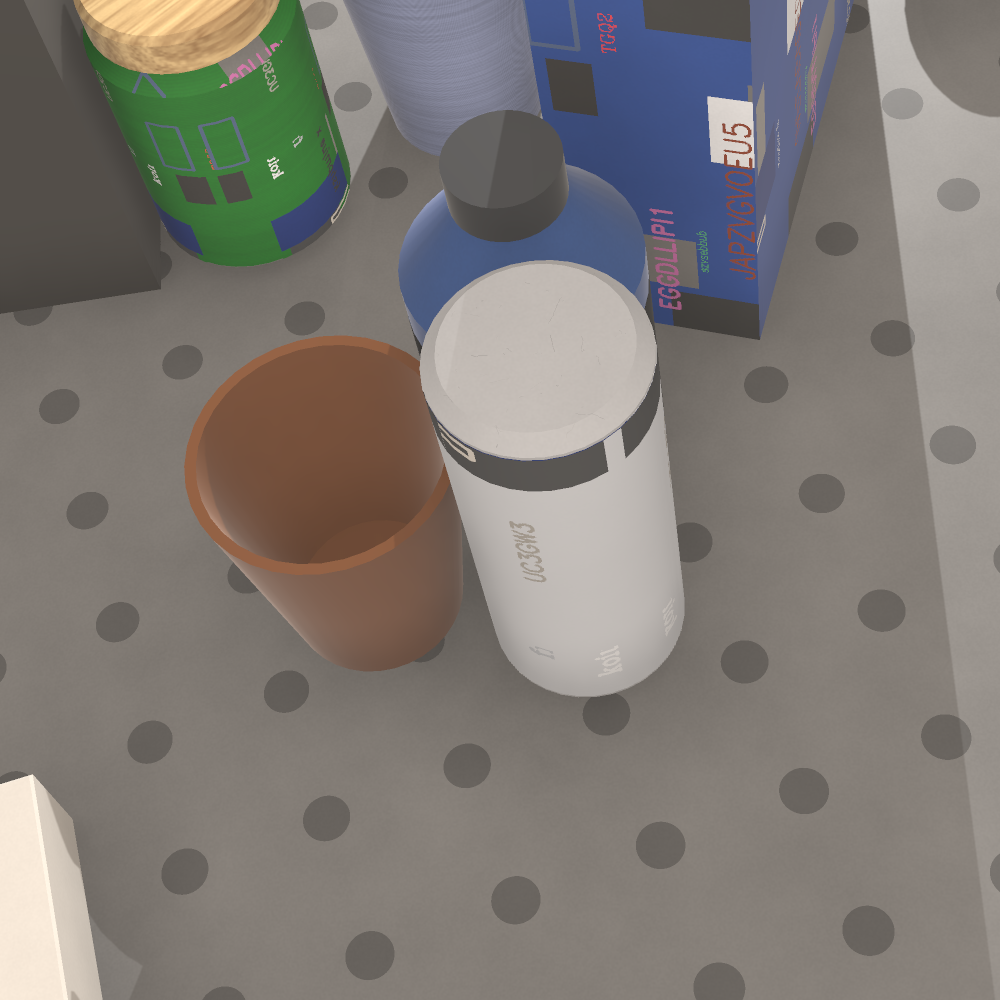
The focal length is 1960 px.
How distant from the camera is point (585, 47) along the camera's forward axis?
1.626 feet

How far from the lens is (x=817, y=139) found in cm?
62.2

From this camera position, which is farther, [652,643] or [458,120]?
[458,120]

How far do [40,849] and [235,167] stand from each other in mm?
207

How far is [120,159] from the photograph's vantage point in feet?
1.962

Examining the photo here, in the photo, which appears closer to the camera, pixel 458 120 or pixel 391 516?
pixel 391 516

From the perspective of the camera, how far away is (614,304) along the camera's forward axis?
0.437 meters

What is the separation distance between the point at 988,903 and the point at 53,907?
0.769 ft

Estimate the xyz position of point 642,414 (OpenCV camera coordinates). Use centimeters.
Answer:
(3.1, -1.9, 43.2)

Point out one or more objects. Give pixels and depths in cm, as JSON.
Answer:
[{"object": "can", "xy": [560, 471], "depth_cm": 43.0}]

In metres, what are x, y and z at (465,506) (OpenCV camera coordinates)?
(-0.008, 0.002, 0.464)

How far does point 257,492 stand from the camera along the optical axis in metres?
0.532

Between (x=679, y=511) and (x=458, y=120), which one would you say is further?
(x=458, y=120)

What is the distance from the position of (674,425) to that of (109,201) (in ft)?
0.596

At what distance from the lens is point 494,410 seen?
0.427 metres

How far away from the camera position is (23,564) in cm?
58.2

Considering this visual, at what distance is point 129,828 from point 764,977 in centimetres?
17.5

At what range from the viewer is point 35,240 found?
0.601 metres
